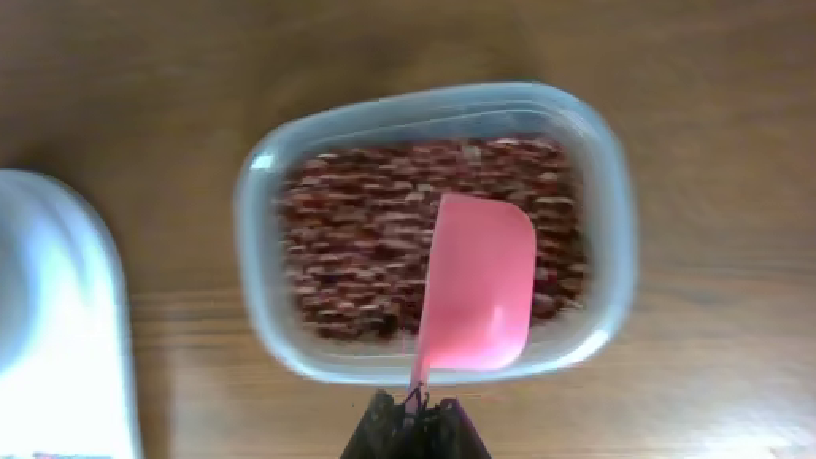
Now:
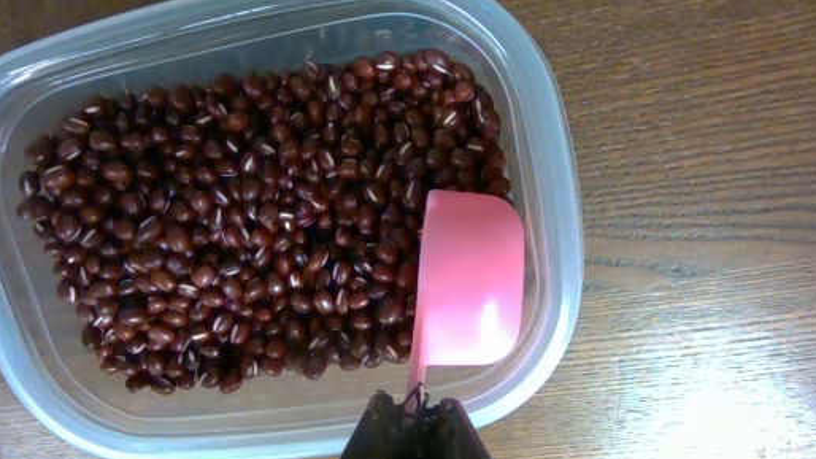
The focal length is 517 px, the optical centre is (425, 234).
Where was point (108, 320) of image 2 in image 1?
[314, 290]
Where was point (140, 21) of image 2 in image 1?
[376, 108]
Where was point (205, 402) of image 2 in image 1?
[371, 348]
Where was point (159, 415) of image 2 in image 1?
[343, 353]
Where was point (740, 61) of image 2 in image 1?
[751, 150]
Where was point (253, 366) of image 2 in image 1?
[398, 330]
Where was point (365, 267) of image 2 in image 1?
hidden
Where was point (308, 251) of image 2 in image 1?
hidden
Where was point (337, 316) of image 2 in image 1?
hidden
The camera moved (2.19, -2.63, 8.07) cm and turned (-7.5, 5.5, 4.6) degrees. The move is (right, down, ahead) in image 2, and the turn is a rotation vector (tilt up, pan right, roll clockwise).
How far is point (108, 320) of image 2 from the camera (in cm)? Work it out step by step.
Match in image 1: (314, 290)
Lens distortion: small
Without the rotation = (314, 290) rotated by (7.5, -5.5, -4.6) degrees = (264, 234)
Shift in x = 264 - 108 = 156 px
Pixels from centre = 264 - 425 = -161 px
Depth = (focal length * move right - pixels from centre * move ahead) / shift = (517 * 2.19 - (-161) * 8.07) / 156 = (1132.23 - (-1299.27)) / 156 = 2431.5 / 156 = 15.6 cm
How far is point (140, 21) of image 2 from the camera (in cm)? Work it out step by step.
Match in image 1: (376, 108)
Lens distortion: small
Without the rotation = (376, 108) rotated by (7.5, -5.5, -4.6) degrees = (309, 38)
Shift in x = 309 - 140 = 169 px
Pixels from centre = 309 - 425 = -116 px
Depth = (focal length * move right - pixels from centre * move ahead) / shift = (517 * 2.19 - (-116) * 8.07) / 169 = (1132.23 - (-936.12)) / 169 = 2068.35 / 169 = 12.2 cm
